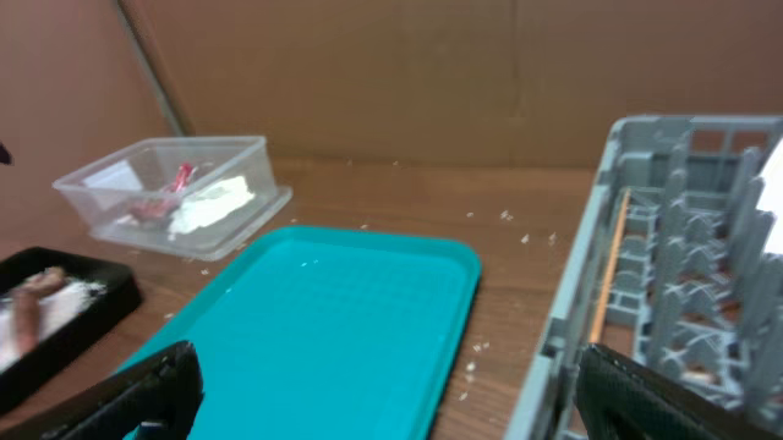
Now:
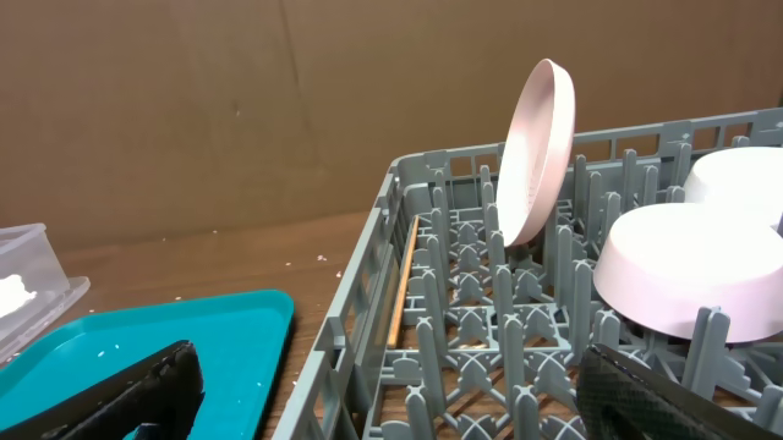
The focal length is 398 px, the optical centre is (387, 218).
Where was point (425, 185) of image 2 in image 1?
[648, 156]
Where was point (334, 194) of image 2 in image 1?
[526, 146]
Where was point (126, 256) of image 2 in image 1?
[318, 172]
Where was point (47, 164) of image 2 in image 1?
[266, 80]
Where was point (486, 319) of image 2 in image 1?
[720, 349]
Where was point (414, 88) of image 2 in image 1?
[664, 32]
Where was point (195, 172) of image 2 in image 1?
[388, 103]
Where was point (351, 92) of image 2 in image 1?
[578, 31]
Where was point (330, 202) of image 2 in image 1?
[520, 153]
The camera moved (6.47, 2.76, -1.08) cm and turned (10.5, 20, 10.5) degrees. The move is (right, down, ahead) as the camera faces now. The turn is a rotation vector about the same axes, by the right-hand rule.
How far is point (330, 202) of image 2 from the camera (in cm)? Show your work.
In image 1: (520, 153)
Lens distortion: small
Without the rotation = (520, 153) rotated by (-10.5, -20, -10.5) degrees = (369, 219)
Shift in x = 369 - 330 = 39 px
Pixels from centre = 369 - 387 = -18 px
Depth = (focal length × move right - pixels from centre × move ahead) / shift = (398 × 6.47 - (-18) × (-1.08)) / 39 = (2575.06 - 19.44) / 39 = 2555.62 / 39 = 65.5 cm
